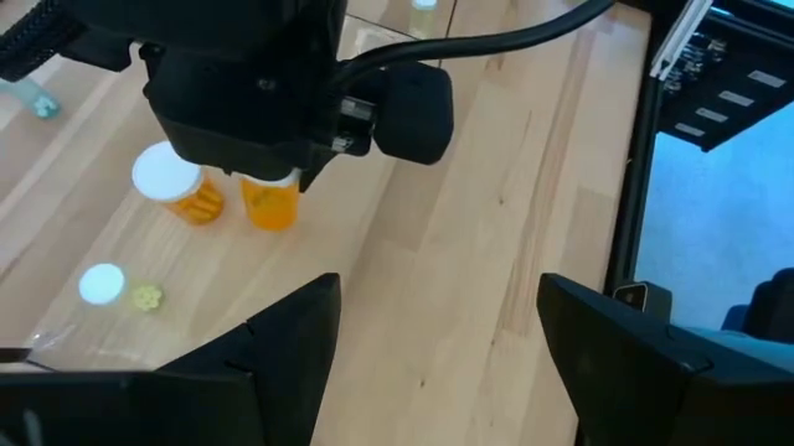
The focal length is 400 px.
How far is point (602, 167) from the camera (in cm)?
45.4
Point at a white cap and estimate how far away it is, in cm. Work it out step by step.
Location: (166, 177)
Edge pixels: (139, 155), (189, 194)
Apparent size = sqrt((189 - 139)**2 + (194 - 155)**2) = 63 px
True size ~ 4.6 cm
Depth = focal length * true size / apparent size = 400 * 4.6 / 63 = 29.2 cm
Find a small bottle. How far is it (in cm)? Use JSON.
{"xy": [419, 29], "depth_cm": 44.3}
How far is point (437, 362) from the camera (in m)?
0.365
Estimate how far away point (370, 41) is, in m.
0.410
